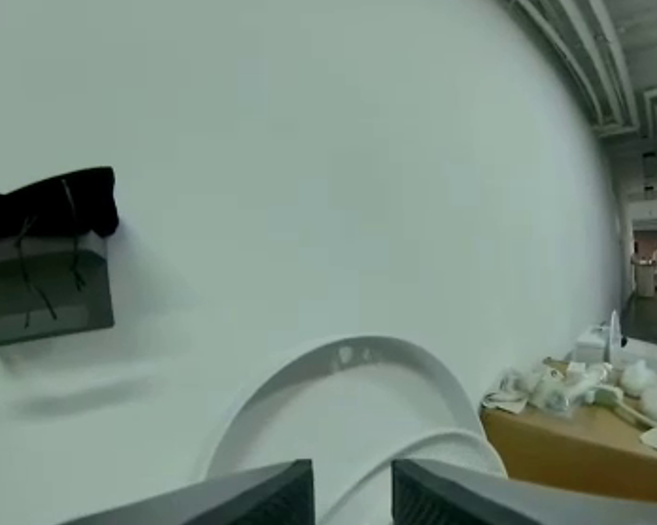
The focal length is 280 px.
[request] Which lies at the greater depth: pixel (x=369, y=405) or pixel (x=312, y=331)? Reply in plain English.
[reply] Pixel (x=312, y=331), it's more distant.
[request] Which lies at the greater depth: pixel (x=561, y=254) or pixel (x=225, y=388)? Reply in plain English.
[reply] Pixel (x=561, y=254), it's more distant.
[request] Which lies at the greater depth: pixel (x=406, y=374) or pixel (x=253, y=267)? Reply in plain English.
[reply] Pixel (x=253, y=267), it's more distant.
